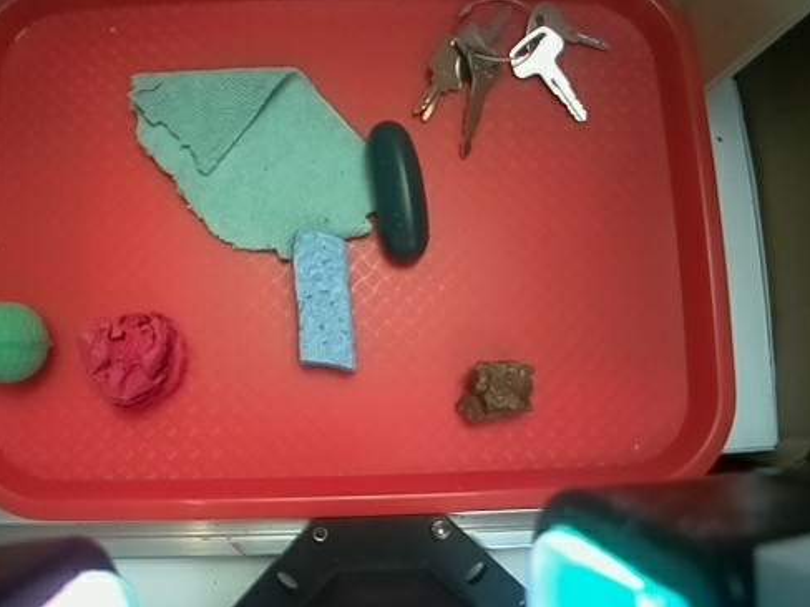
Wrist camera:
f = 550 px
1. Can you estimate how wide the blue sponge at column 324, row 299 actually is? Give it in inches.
Around 1.1 in
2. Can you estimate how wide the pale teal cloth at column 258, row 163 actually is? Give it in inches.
Around 4.7 in
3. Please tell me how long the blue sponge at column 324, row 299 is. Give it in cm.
Around 7.4 cm
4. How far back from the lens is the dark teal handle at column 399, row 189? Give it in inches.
Around 11.9 in
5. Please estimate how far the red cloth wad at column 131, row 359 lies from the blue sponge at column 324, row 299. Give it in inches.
Around 4.3 in
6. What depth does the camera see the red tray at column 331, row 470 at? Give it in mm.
Around 309 mm
